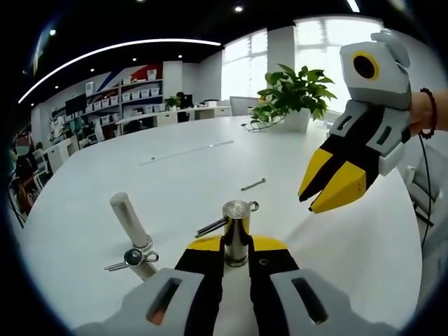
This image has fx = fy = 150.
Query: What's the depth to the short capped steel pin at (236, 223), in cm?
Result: 9.4 cm
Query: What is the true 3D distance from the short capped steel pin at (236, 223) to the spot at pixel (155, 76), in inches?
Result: 222.3 in
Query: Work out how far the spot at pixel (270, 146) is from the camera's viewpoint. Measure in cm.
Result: 45.0 cm
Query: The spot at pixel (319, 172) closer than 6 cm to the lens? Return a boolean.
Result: false
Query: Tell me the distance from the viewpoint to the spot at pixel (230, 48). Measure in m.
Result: 3.387 m
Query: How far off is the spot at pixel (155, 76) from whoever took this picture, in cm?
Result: 382.1 cm
